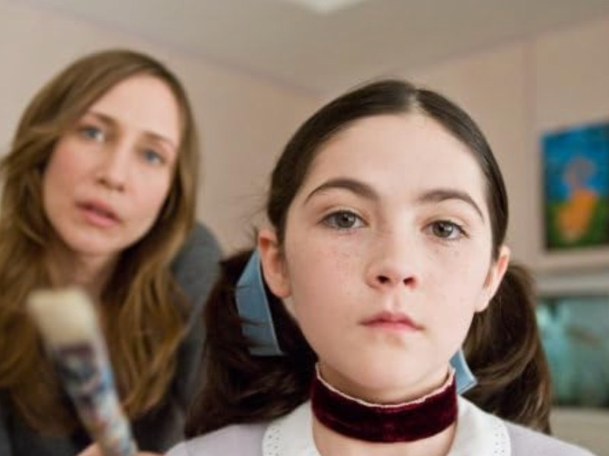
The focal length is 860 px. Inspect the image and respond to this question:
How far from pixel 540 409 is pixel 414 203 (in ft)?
1.13

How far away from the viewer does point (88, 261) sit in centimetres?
127

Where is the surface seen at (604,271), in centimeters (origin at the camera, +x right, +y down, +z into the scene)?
(98, 14, 279)

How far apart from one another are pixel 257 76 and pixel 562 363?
176 cm

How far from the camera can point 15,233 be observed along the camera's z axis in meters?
1.24

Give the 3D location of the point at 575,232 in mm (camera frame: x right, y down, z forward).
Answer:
(973, 18, 3074)

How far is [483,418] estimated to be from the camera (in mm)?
769

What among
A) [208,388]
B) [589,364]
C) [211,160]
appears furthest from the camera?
[211,160]

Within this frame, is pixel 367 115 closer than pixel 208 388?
Yes

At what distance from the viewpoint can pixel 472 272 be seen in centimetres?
70

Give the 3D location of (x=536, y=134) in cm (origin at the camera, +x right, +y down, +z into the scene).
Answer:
(87, -35, 323)

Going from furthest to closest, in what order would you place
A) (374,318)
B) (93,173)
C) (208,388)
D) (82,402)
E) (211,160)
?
(211,160)
(93,173)
(208,388)
(374,318)
(82,402)

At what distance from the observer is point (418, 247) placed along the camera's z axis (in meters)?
0.67

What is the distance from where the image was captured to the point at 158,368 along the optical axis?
1219 millimetres

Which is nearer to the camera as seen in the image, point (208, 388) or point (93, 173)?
point (208, 388)

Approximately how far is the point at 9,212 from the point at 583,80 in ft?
7.99

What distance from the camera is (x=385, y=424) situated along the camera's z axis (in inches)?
28.0

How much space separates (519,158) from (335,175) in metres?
2.65

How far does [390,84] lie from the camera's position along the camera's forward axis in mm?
793

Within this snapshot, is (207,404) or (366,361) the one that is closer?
(366,361)

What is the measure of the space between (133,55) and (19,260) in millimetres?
341

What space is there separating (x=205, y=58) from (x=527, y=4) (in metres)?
1.32

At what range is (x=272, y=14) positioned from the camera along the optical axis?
3.12m
